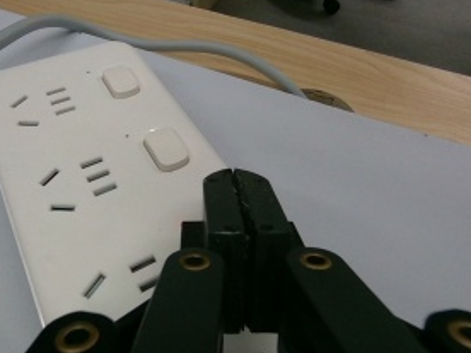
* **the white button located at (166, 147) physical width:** 1.2cm
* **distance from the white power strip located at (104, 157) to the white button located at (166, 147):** 2.1cm
